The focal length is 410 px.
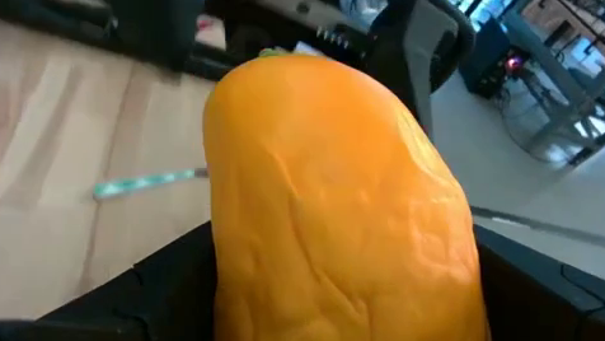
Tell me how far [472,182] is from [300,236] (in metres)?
2.63

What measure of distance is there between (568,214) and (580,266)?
488 millimetres

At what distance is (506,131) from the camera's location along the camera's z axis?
3218 millimetres

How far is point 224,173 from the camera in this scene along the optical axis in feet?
0.26

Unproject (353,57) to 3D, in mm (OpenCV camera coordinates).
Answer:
(25, -54, 197)

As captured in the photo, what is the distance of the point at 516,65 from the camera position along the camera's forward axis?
11.009 feet

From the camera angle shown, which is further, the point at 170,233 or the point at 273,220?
the point at 170,233

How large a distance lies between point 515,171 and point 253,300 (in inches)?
123.43

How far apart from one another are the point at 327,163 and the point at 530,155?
3488 mm

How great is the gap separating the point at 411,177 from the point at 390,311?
0.077 feet

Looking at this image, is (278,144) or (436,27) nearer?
(278,144)

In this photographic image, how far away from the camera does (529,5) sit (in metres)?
3.47

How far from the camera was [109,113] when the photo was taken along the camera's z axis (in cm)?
52.8

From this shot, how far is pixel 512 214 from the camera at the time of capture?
2.45m

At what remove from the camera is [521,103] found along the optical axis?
134.43 inches

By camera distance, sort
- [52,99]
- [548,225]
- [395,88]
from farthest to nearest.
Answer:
[548,225]
[52,99]
[395,88]

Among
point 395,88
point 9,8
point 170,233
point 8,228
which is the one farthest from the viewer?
point 9,8

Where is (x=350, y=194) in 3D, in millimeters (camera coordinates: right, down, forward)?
(8, 4, 72)

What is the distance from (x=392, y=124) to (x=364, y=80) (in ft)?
0.04

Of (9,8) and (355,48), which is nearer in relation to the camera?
(355,48)

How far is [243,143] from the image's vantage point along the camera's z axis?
76 millimetres

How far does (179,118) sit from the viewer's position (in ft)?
1.89

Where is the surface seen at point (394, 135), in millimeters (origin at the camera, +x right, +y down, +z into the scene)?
(17, -7, 78)
